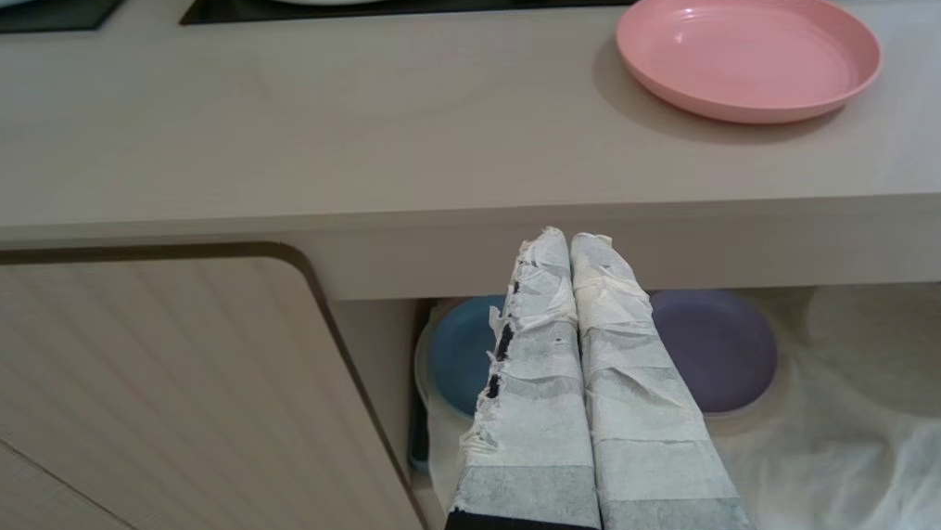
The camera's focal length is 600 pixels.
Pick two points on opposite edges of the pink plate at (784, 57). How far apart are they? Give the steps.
True span ≈ 19.7 cm
Opposite edges: (616, 36), (879, 69)
Span in pixels = sqrt((879 - 616)^2 + (69 - 36)^2) = 265 px
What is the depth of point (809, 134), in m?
0.433
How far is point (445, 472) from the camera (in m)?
0.766
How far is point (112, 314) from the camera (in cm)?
48.2
